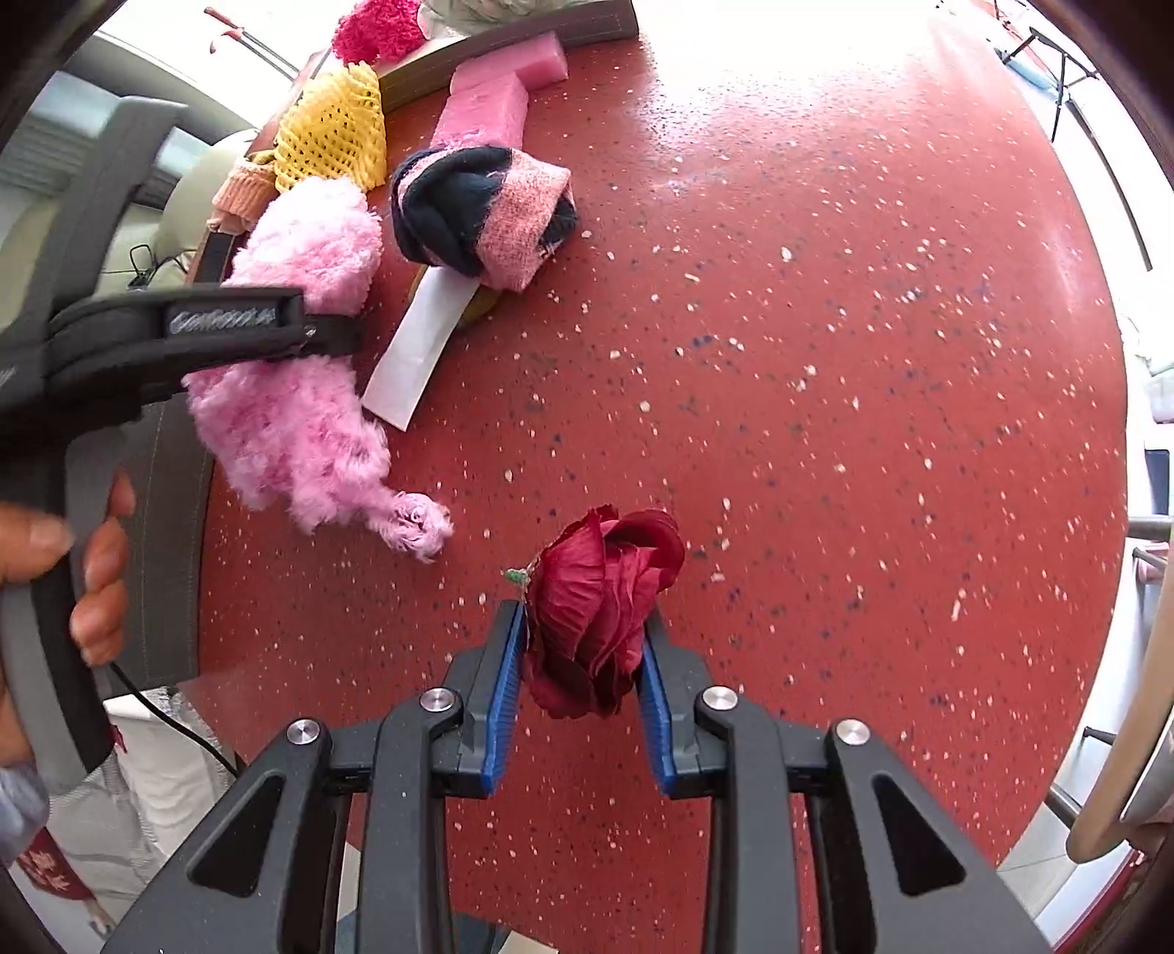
Turn this picture upside down. Is the white paper strip then on the right or left of the red fabric rose at (602, 610)? -> right
If someone denied that the red fabric rose at (602, 610) is farther from the camera than the white paper strip, would they be wrong or right? -> right
For someone standing across from the camera and looking straight back at it, is the red fabric rose at (602, 610) to the right or left of the white paper strip? -> left
A robot reported the red fabric rose at (602, 610) as the more distant object compared with the white paper strip. Was that report accurate? -> no
